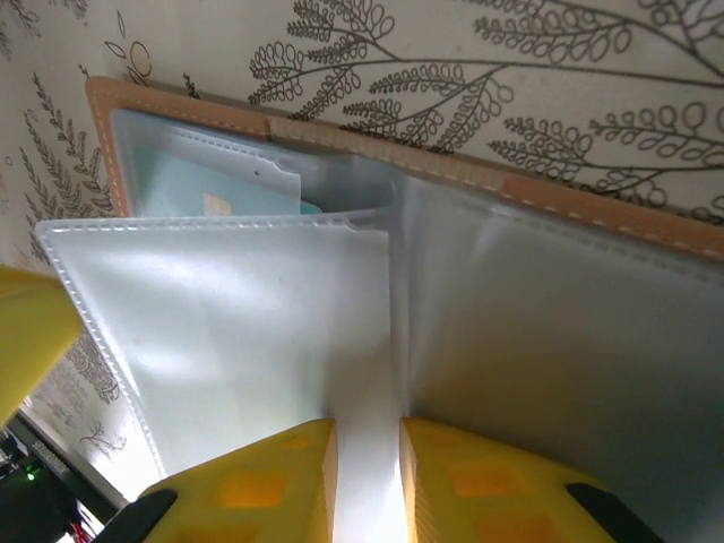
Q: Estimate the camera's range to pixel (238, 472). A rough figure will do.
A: about 7 cm
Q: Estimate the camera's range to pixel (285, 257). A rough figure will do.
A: about 8 cm
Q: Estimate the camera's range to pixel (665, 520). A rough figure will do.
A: about 7 cm
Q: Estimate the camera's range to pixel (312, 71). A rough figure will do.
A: about 8 cm
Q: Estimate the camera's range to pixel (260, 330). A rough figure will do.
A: about 10 cm
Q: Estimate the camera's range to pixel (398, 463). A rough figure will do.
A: about 10 cm
